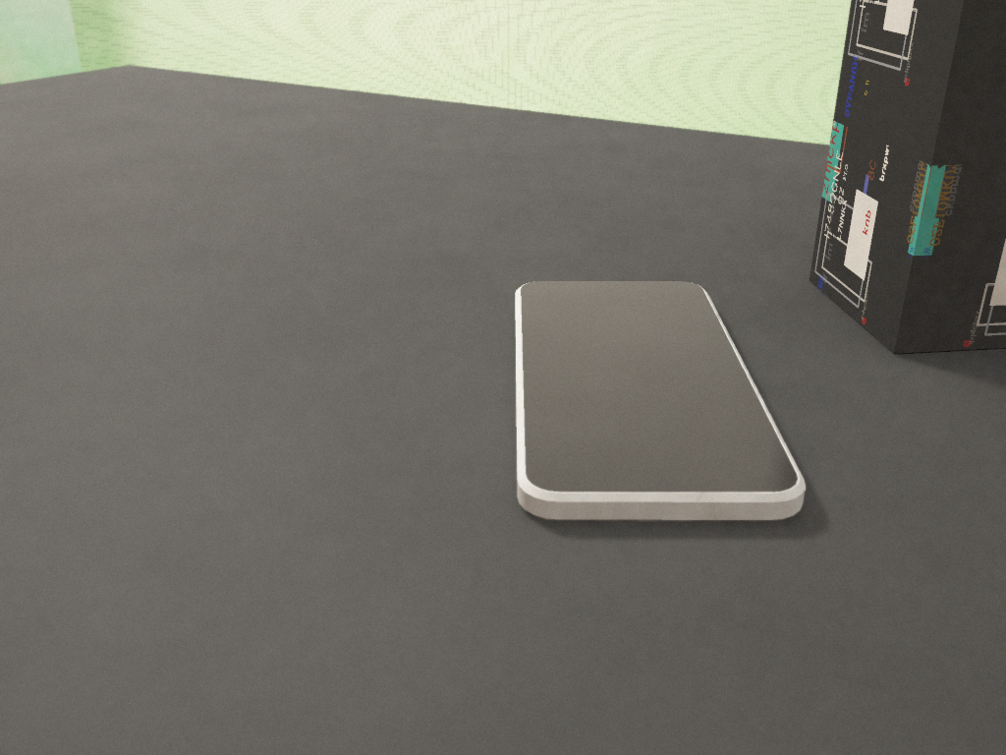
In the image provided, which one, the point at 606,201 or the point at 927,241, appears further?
the point at 606,201

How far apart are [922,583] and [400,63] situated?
2.483 m

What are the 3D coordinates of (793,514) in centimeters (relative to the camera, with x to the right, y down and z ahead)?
(6.9, 3.3, 22.4)

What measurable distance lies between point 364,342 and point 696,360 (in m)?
0.111

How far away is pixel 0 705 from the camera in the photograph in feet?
0.568

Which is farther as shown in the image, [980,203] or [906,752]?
[980,203]

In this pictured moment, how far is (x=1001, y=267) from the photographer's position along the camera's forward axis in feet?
0.976

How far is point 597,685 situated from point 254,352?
18.0cm

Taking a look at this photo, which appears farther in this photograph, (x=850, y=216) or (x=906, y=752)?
(x=850, y=216)

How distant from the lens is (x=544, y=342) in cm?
29.8

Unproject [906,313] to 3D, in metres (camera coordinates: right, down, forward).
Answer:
(0.129, -0.021, 0.301)

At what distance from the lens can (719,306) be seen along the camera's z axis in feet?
1.137

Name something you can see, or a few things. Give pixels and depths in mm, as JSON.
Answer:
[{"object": "phone", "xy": [641, 409], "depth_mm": 258}]

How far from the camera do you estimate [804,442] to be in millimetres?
257

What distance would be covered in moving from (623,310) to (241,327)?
0.134 metres

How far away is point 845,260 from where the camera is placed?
0.337 metres

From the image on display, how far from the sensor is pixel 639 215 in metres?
0.450

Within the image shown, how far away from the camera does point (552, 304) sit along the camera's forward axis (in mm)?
327
